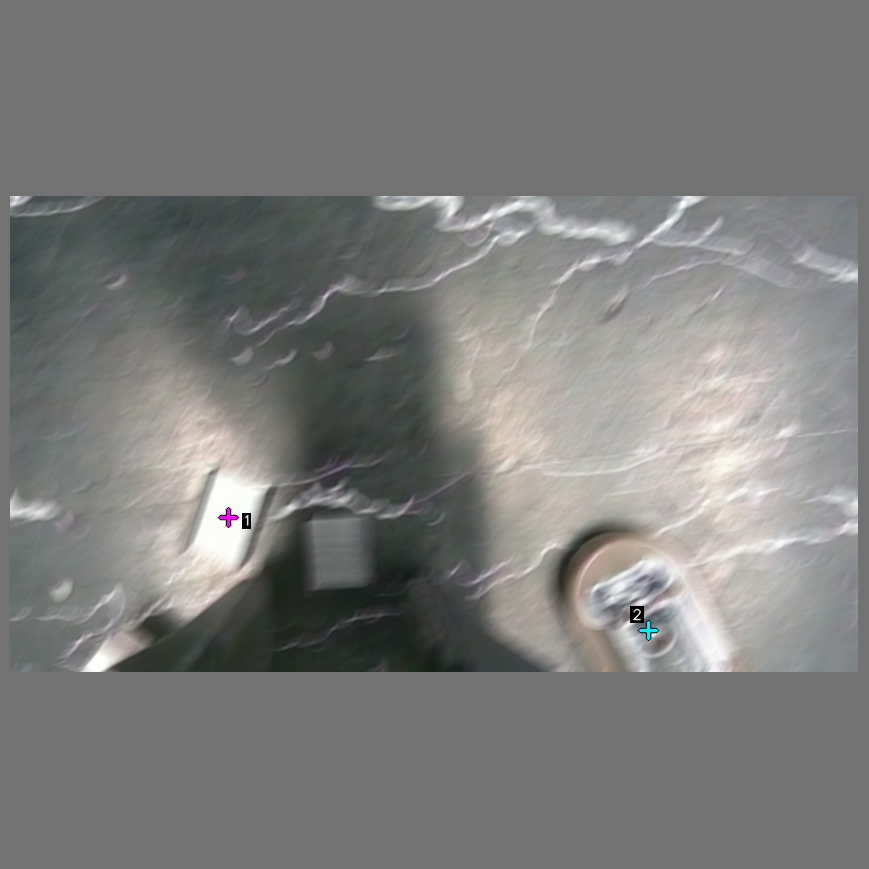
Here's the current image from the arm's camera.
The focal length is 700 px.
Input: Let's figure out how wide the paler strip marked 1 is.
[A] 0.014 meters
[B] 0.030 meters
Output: A
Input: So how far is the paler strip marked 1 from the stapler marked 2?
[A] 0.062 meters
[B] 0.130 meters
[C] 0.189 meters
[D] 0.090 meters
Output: D
